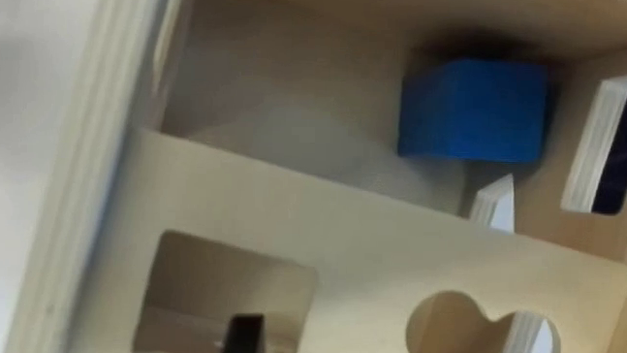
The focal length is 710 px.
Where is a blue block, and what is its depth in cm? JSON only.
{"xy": [472, 102], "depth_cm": 22.4}
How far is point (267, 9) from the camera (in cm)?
26.0
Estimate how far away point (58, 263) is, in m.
0.143
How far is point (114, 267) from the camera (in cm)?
15.2
